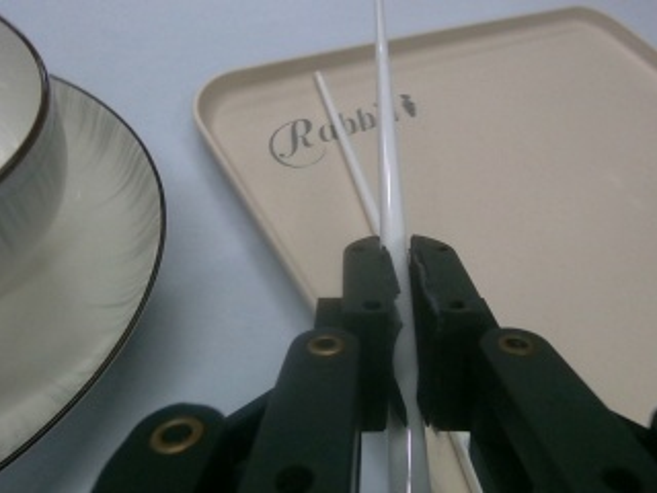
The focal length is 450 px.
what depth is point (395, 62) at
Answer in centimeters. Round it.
approx. 29 cm

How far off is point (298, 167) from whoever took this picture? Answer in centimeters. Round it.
approx. 23 cm

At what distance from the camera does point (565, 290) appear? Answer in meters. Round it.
approx. 0.21 m

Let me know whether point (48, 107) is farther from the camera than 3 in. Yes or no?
yes

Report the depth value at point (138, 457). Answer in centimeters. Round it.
approx. 5 cm

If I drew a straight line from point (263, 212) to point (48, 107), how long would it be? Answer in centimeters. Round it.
approx. 10 cm

